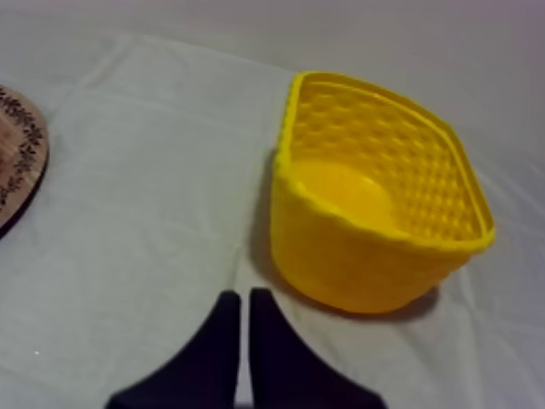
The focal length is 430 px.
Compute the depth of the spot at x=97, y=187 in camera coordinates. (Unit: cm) 35.5 cm
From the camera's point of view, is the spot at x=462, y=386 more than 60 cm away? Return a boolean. False
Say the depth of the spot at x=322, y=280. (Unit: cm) 30.2 cm
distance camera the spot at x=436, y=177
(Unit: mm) 402 mm
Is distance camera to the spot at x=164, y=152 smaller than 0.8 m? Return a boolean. True
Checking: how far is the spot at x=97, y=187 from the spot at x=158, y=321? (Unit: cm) 14.4 cm
